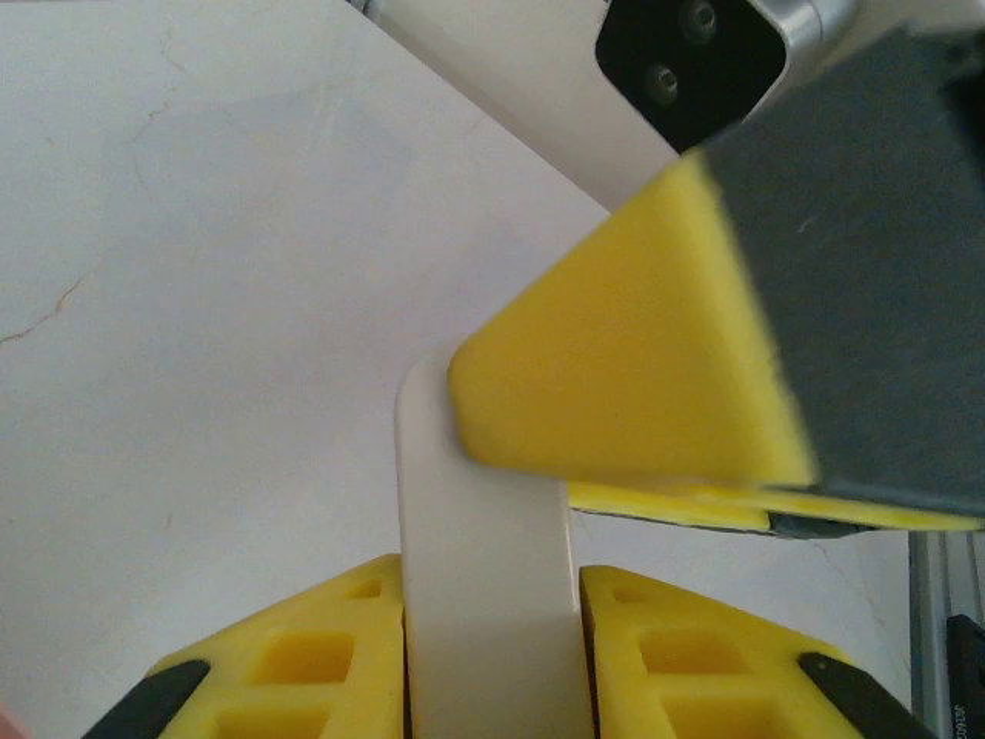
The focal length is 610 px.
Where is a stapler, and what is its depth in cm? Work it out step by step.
Pixel: (477, 508)
Opposite edges: (401, 547), (570, 535)
Span in pixels = √((570 - 401)² + (547 - 535)²) = 169 px
True span ≈ 2.0 cm
Depth = focal length × true span / span in pixels = 610 × 2.0 / 169 = 7.2 cm
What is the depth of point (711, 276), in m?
0.057
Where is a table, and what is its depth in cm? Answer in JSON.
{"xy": [185, 308], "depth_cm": 30.1}
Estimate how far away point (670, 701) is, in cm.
5.6
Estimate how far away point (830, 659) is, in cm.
6.2
